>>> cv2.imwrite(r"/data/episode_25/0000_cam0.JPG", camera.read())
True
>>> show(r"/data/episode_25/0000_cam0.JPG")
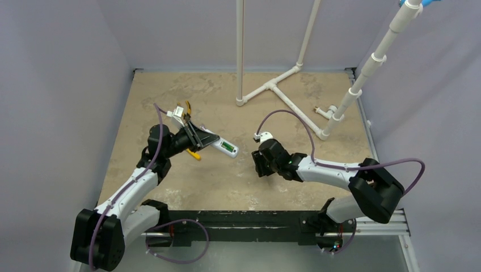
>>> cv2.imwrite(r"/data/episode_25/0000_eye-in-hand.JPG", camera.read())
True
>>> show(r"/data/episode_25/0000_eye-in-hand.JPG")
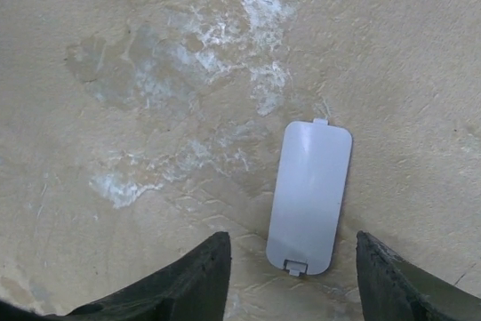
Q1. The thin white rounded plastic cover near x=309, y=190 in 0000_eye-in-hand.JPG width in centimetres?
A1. 2.8 cm

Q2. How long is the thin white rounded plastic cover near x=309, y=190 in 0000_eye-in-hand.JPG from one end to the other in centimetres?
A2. 6.5 cm

